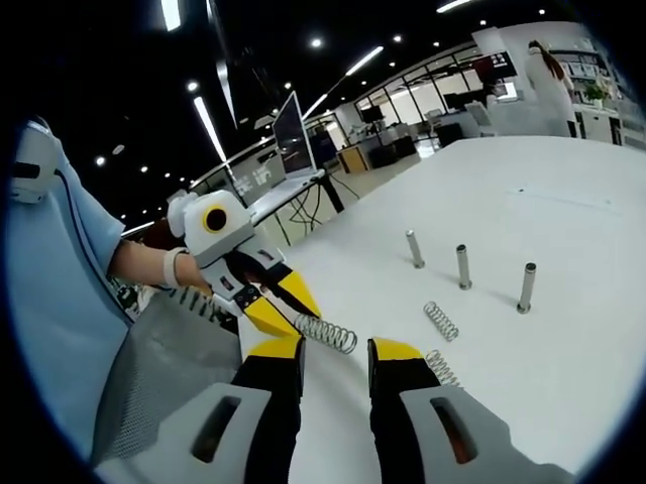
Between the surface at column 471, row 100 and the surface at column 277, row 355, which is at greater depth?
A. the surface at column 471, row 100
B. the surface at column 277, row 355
A. the surface at column 471, row 100

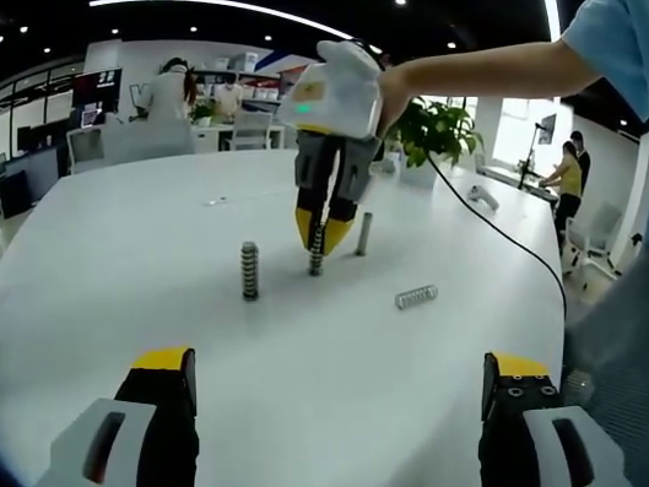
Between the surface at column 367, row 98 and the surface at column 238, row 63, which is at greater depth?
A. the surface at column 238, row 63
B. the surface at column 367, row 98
A. the surface at column 238, row 63

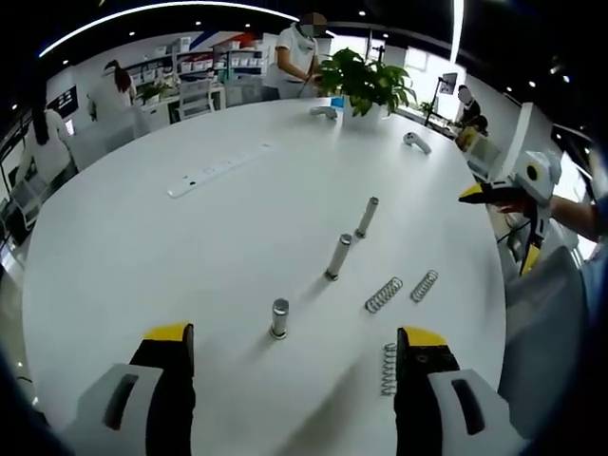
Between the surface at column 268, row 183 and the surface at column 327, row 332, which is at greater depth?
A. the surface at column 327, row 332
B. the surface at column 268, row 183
B. the surface at column 268, row 183

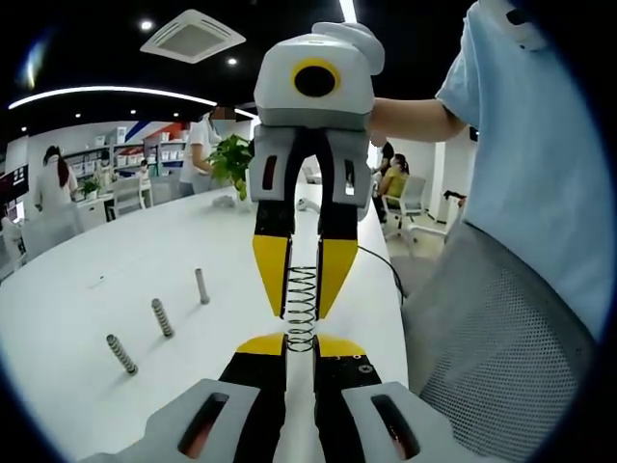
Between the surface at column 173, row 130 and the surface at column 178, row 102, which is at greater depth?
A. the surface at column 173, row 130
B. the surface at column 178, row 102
A. the surface at column 173, row 130

